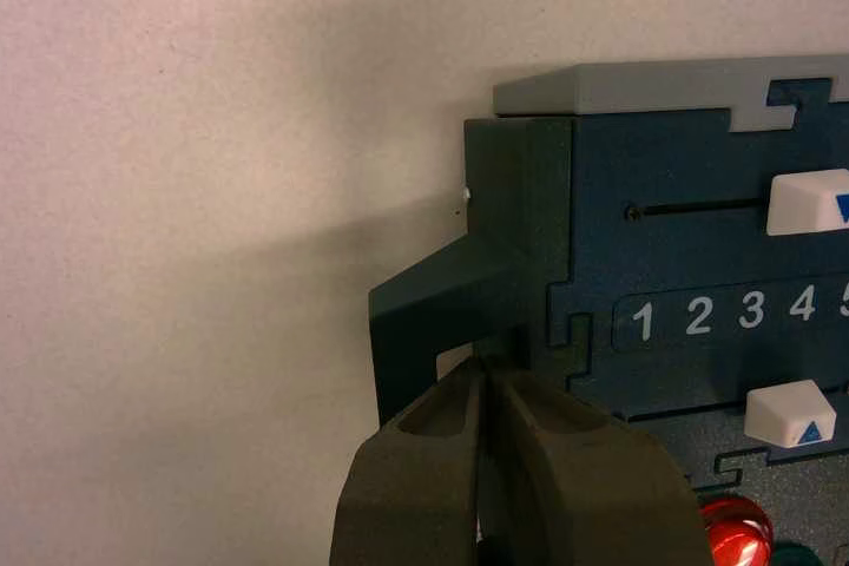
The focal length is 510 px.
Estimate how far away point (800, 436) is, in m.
0.13
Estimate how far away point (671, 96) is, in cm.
11.5
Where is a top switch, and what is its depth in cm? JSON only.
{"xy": [820, 199], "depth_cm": 11.4}
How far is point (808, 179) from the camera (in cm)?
11.9
